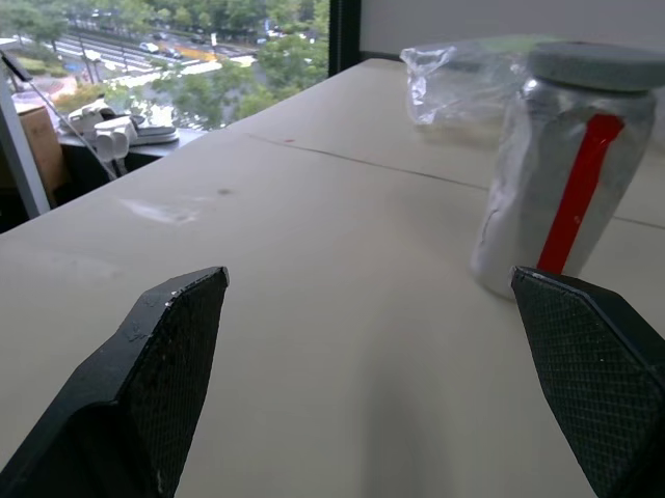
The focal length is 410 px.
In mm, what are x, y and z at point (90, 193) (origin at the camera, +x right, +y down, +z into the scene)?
(-154, -36, 258)

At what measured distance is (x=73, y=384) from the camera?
5.8 cm

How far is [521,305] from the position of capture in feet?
0.32

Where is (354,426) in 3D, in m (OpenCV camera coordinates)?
(0.007, 0.056, 0.128)

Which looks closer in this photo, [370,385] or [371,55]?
[370,385]

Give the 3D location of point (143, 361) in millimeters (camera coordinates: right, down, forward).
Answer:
(-28, 17, 60)

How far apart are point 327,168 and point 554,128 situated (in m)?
0.18

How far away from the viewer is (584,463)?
7.0 centimetres

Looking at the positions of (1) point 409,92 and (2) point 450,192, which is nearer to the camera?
(2) point 450,192

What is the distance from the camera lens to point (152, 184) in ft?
0.89

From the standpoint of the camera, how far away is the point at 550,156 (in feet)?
0.47

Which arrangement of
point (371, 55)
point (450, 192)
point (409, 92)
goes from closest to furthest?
point (450, 192) → point (409, 92) → point (371, 55)

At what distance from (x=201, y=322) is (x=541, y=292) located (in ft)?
0.24

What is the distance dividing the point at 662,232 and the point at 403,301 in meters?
0.17

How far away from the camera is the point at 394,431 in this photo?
0.418 ft

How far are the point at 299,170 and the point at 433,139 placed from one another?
12.8 centimetres

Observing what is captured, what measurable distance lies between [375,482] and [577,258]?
0.12 m

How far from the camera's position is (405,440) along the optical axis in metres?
0.12

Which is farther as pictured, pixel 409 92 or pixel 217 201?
pixel 409 92

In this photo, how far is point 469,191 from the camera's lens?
27.1 centimetres

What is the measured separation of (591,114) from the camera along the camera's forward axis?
0.13 meters

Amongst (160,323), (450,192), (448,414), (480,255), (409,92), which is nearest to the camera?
(160,323)
